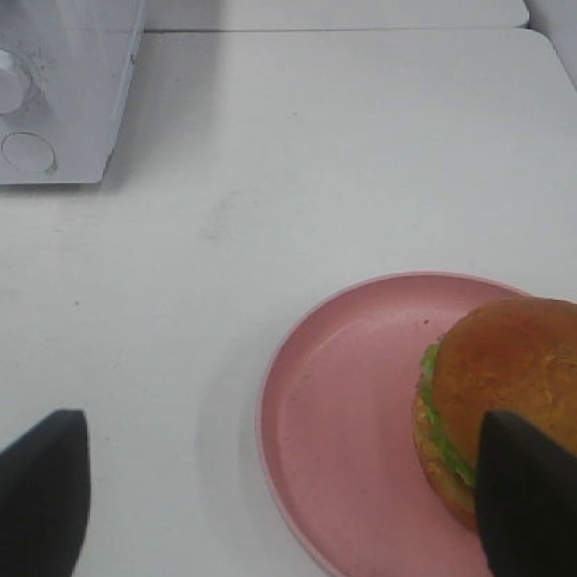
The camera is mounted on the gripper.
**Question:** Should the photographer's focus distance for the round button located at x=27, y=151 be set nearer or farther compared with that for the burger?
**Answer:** farther

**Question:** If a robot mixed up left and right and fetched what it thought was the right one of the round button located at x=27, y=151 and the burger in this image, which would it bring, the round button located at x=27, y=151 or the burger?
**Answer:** the round button

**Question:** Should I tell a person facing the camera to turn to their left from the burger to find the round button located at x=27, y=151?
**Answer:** no

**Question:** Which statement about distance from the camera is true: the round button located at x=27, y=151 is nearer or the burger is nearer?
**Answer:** the burger is nearer

